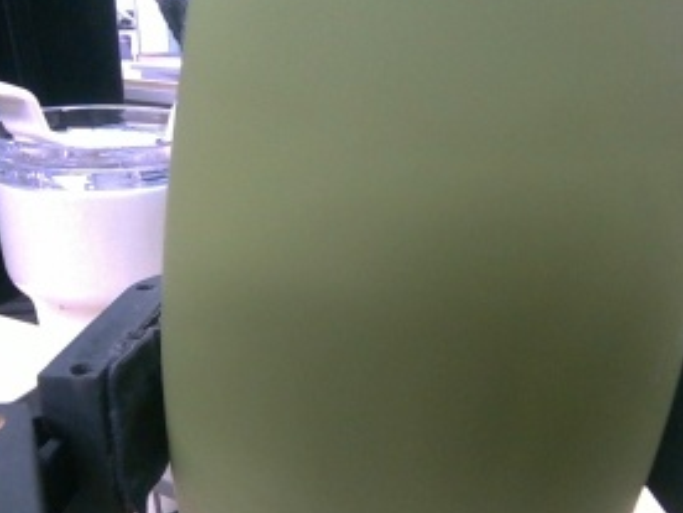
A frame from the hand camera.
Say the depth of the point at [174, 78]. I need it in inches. 65.0 inches
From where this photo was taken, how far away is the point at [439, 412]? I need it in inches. 2.2 inches
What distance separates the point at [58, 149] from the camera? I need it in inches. 7.9 inches
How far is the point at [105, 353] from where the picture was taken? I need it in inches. 2.9 inches
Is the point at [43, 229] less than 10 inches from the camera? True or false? True
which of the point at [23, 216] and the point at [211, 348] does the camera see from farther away The point at [23, 216]
